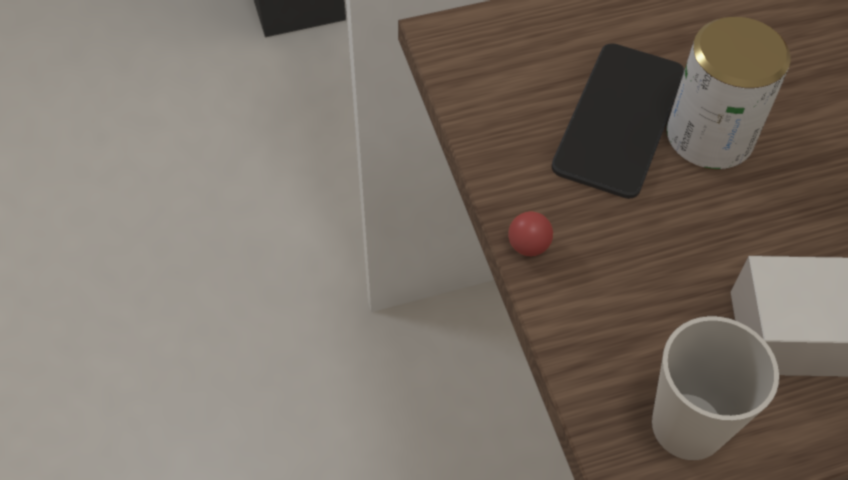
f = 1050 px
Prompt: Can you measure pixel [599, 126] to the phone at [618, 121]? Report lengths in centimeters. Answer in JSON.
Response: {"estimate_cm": 1.8}

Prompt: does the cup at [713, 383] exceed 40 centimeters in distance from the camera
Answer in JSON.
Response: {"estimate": true}

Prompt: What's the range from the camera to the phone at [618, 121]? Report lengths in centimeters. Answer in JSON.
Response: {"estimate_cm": 89.6}

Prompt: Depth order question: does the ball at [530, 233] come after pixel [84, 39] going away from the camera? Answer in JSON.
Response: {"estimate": false}

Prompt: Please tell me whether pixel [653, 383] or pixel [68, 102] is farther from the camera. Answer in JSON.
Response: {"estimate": "pixel [68, 102]"}

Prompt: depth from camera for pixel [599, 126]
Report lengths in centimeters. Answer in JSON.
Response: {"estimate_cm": 89.3}

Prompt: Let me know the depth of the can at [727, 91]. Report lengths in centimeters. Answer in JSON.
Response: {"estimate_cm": 79.7}

